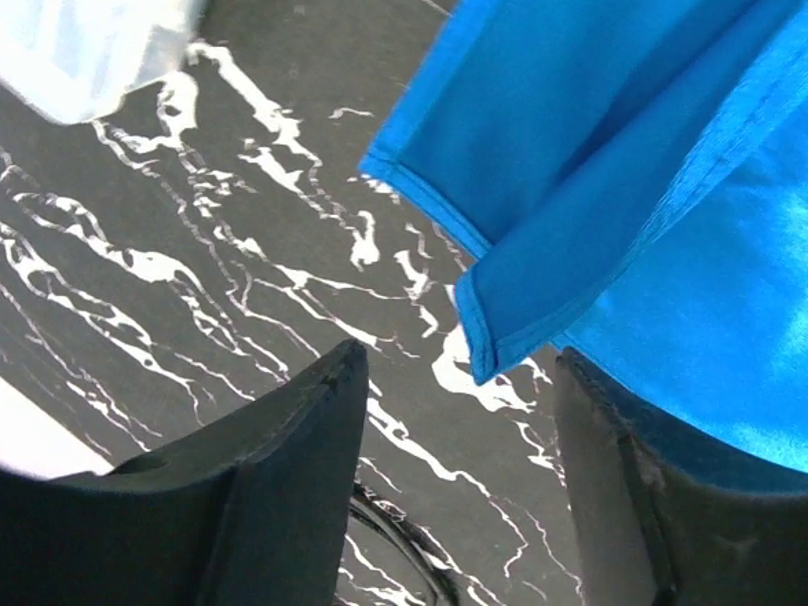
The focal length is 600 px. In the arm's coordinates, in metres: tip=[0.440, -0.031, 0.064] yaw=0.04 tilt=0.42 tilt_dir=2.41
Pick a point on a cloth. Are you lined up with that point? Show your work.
Cloth: pixel (755, 281)
Where the gripper would land: (505, 257)
Gap right in the image ≈ 0.072 m
Gap up in the image ≈ 0.007 m, after correcting for the viewing angle (in raw pixels, the point is below the landing spot)
Image right, in the arm's axes = (cos(yaw), sin(yaw)) = (cos(0.04), sin(0.04)) = (0.999, 0.040)
Image up, in the arm's axes = (-sin(yaw), cos(yaw)) = (-0.040, 0.999)
Move = gap right × image right + gap up × image up = 0.072 × (0.999, 0.040) + 0.007 × (-0.040, 0.999) = (0.072, 0.010) m
Target = tip + move = (0.440, -0.031) + (0.072, 0.010) = (0.512, -0.021) m
Distance to move = √(0.072² + 0.010²) = 0.073 m
Lined up (within 0.02 m)? 0.073 ≥ 0.02, so no
